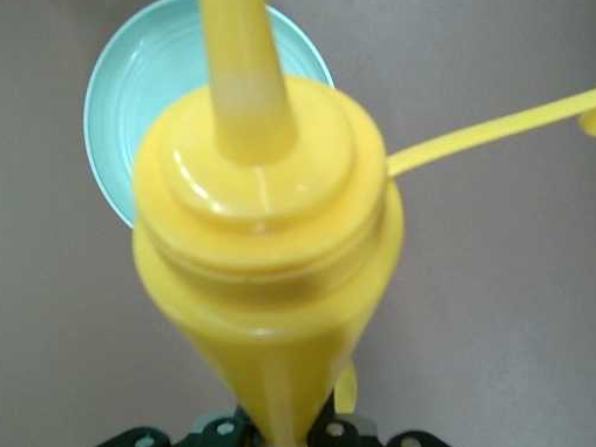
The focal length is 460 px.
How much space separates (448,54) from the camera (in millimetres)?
339

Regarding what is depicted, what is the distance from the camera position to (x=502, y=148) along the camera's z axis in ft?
1.119

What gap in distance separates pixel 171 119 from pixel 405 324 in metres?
0.328

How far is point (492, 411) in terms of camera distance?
1.206 feet

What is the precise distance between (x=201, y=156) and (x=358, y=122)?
0.028m

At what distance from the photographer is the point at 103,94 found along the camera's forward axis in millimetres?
362

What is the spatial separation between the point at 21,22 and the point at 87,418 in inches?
13.66

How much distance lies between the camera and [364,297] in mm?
84

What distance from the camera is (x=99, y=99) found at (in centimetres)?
36.0

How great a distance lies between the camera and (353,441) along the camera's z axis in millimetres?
112

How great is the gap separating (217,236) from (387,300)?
12.38 inches

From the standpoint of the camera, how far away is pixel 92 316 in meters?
0.410

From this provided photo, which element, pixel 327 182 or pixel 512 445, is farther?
pixel 512 445

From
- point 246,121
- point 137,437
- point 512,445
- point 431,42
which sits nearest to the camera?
point 246,121

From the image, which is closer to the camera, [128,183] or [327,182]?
[327,182]

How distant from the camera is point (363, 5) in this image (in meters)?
0.343

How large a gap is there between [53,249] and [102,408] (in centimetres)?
15.2

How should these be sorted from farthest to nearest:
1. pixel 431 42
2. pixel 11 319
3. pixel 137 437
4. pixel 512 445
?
pixel 11 319 > pixel 512 445 > pixel 431 42 > pixel 137 437

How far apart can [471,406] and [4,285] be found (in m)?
0.422

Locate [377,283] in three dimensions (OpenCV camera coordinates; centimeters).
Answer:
(1.5, 1.1, 8.5)

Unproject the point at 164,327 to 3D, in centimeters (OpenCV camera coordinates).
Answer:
(-11.6, 9.1, 40.1)

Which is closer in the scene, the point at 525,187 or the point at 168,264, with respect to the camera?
the point at 168,264

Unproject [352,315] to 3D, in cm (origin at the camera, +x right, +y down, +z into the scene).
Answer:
(1.0, 1.7, 8.5)
